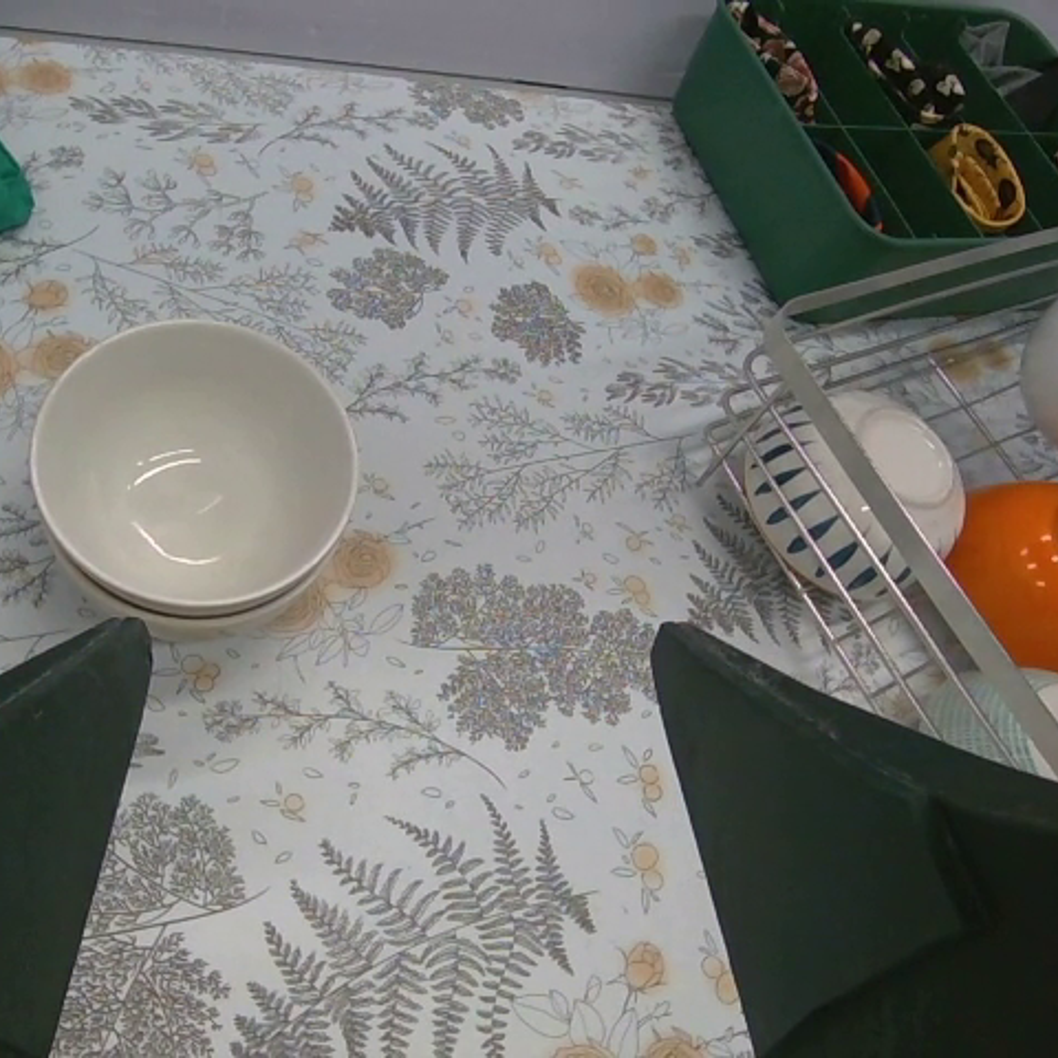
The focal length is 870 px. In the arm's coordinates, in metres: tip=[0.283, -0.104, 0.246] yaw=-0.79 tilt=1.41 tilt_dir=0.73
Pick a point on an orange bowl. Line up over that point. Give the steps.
Orange bowl: at (1039, 560)
Going straight down, the gripper lands at: (251, 858)
Gap right in the picture ≈ 0.360 m
Gap up in the picture ≈ 0.140 m
Picture right, in the arm's axes = (cos(yaw), sin(yaw)) = (cos(-0.79), sin(-0.79)) = (0.704, -0.710)
Picture up, in the arm's axes = (-sin(yaw), cos(yaw)) = (0.710, 0.704)
Move = gap right * picture right + gap up * picture up = 0.360 * (0.704, -0.710) + 0.140 * (0.710, 0.704) = (0.353, -0.157) m
Target = tip + move = (0.283, -0.104) + (0.353, -0.157) = (0.636, -0.261) m
Length of the move = sqrt(0.353^2 + (-0.157)^2) = 0.386 m
Lined up before moving (within 0.02 m)? 0.386 >= 0.02, so no
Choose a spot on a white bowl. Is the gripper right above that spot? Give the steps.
White bowl: at (192, 461)
Going straight down, the gripper lands at: (251, 858)
Gap right in the picture ≈ -0.043 m
Gap up in the picture ≈ 0.144 m
Picture right, in the arm's axes = (cos(yaw), sin(yaw)) = (cos(-0.79), sin(-0.79)) = (0.704, -0.710)
Picture up, in the arm's axes = (-sin(yaw), cos(yaw)) = (0.710, 0.704)
Move = gap right * picture right + gap up * picture up = -0.043 * (0.704, -0.710) + 0.144 * (0.710, 0.704) = (0.072, 0.132) m
Target = tip + move = (0.283, -0.104) + (0.072, 0.132) = (0.355, 0.028) m
Length of the move = sqrt(0.072^2 + 0.132^2) = 0.150 m
Lined up (within 0.02 m)? 0.150 >= 0.02, so no
